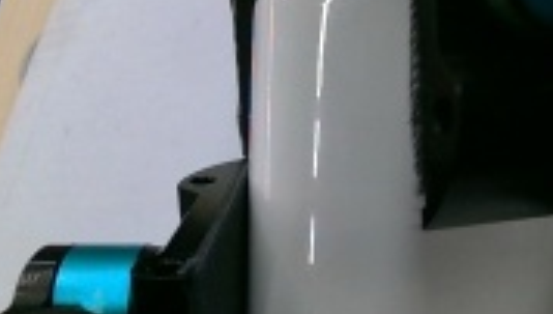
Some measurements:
Judging from the image, how far is pixel (10, 17) from the white charger block at (352, 188)?
44.6 centimeters
Is the distance from the camera to pixel (10, 17) greater than the distance to the white charger block at (352, 188)?
yes
Estimate the distance from the camera to pixel (187, 1).
37.4 centimeters
Pixel (20, 51) — depth?
45.0 centimeters
